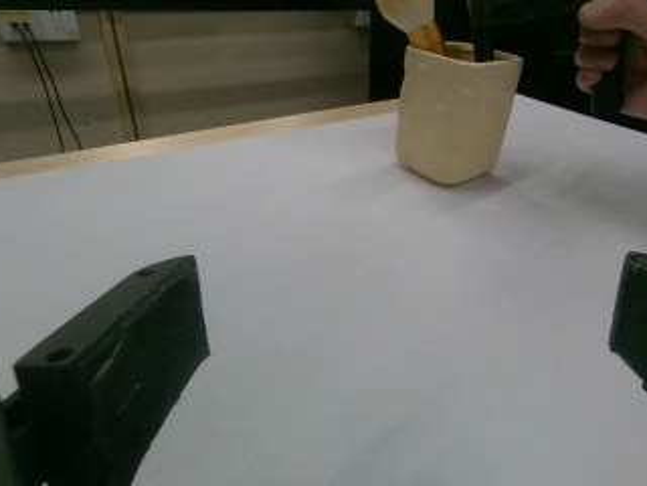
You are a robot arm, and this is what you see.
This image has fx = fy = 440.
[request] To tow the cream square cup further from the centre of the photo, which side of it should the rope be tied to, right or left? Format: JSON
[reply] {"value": "right"}
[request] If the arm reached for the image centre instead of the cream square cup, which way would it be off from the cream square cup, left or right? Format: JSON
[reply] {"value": "left"}
